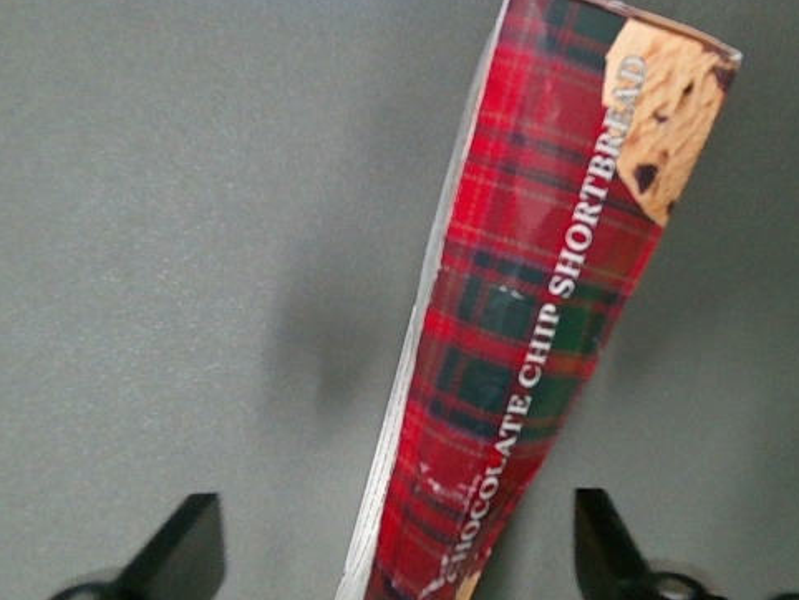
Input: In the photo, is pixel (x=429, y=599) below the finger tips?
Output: yes
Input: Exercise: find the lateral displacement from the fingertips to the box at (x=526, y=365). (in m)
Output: right 0.029 m
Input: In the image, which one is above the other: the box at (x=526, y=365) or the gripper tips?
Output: the box at (x=526, y=365)
